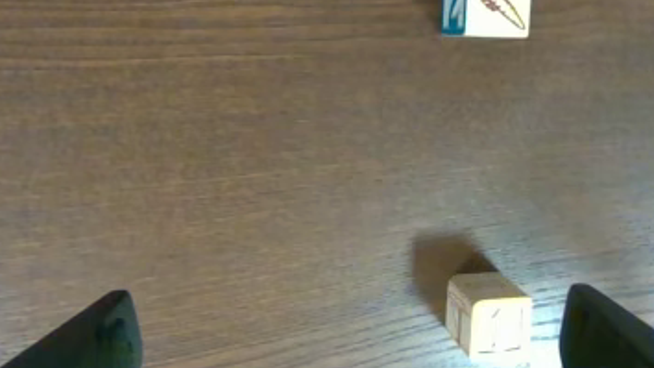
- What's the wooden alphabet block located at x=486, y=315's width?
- about 1.6 inches
